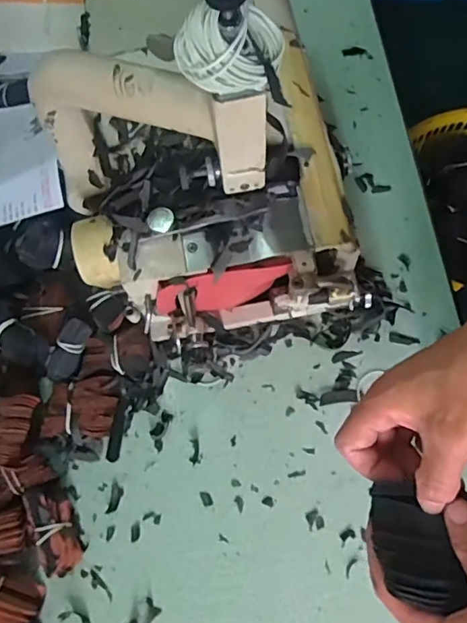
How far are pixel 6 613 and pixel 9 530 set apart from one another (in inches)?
2.64

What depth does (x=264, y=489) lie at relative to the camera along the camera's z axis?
21.34 inches

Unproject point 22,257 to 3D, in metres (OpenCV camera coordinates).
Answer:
(-0.227, -0.059, 0.566)

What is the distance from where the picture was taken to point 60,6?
705 millimetres

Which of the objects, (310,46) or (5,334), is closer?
(5,334)

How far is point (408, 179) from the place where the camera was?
2.075ft

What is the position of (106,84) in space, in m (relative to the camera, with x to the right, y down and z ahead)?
(-0.094, -0.168, 0.385)

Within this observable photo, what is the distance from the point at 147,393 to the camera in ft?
1.883

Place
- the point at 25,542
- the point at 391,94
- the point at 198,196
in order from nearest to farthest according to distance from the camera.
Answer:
1. the point at 198,196
2. the point at 25,542
3. the point at 391,94

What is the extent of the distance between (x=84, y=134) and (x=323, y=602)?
1.622 ft

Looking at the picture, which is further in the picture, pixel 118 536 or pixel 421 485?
pixel 118 536

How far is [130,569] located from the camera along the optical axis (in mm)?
525

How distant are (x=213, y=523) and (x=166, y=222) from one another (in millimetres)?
301

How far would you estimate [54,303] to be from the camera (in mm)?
578

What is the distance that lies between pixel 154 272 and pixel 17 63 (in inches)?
16.70

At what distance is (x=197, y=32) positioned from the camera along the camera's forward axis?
301mm

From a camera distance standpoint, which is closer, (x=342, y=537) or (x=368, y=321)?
(x=342, y=537)

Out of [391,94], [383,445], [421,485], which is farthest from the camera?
[391,94]

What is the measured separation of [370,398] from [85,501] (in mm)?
344

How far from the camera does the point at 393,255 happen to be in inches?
23.83

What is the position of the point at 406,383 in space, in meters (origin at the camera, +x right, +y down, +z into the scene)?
(0.106, 0.044, 0.327)

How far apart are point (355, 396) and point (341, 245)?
180 millimetres

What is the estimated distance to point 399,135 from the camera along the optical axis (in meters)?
0.645
